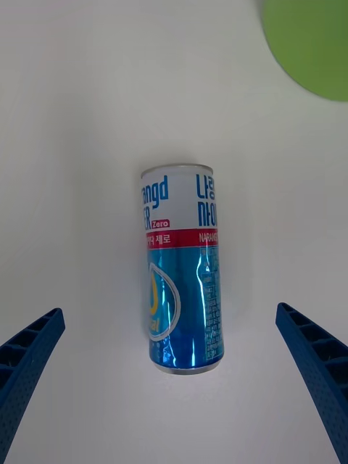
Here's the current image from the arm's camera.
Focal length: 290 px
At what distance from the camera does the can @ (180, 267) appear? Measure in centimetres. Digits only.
17.8

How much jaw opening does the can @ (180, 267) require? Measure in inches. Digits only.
1.9

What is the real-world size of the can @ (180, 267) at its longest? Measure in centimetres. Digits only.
13.2

